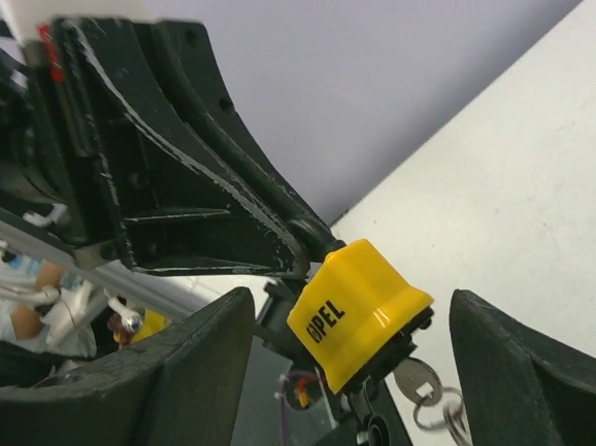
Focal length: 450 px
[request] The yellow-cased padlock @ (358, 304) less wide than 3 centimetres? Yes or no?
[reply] No
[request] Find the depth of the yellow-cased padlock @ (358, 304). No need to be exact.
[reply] Maybe 5 inches.
